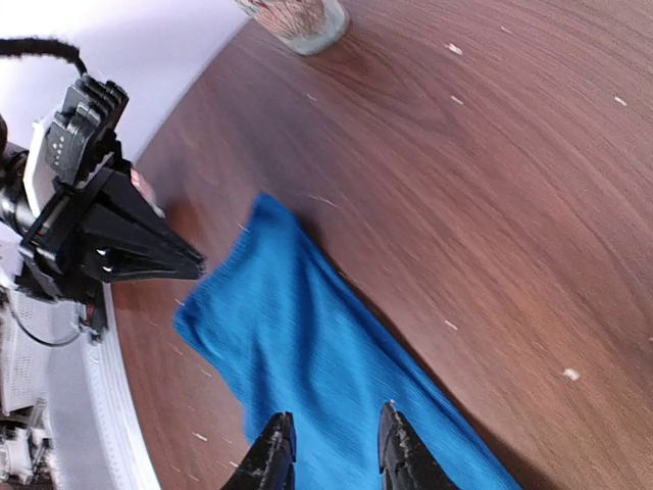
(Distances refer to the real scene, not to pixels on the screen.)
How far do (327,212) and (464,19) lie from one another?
0.688ft

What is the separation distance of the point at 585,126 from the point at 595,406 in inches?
6.72

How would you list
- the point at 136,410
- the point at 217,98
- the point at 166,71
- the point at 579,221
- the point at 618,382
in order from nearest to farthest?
the point at 618,382 → the point at 579,221 → the point at 136,410 → the point at 217,98 → the point at 166,71

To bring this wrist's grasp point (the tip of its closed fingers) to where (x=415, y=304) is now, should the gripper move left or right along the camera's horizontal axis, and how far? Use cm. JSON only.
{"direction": "right", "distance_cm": 5.1}

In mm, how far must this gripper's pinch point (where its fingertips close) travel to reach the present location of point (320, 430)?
137

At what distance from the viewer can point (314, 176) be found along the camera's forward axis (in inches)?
11.18

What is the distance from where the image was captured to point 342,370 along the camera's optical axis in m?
0.220

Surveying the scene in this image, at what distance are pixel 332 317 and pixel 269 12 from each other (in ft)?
0.920

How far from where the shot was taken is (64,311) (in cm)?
58.1

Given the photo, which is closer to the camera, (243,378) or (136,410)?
(243,378)

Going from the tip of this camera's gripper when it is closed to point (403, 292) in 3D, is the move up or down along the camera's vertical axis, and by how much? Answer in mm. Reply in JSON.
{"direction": "up", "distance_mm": 23}

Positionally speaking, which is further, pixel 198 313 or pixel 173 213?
pixel 173 213

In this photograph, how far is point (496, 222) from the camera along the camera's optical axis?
19.6 cm

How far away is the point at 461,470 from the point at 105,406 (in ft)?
1.599

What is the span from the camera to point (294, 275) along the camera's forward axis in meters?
0.251

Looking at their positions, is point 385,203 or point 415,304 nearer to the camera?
point 415,304

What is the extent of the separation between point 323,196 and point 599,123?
21.2 centimetres

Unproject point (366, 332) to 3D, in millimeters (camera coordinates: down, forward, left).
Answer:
(58, 220, -23)

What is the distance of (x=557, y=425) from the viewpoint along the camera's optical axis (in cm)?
14.4

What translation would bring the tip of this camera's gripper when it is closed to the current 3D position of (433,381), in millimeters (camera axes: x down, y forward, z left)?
(29, 99, -59)

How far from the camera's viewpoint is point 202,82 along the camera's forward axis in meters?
0.463

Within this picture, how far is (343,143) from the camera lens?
0.908ft

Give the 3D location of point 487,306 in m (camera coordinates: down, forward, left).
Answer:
(0.037, 0.187, -0.091)

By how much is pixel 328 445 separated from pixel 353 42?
35.2cm

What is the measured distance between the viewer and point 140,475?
322 mm

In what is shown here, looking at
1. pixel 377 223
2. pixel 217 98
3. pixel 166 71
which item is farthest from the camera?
pixel 166 71

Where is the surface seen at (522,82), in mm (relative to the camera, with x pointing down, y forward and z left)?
(-115, 204, -137)
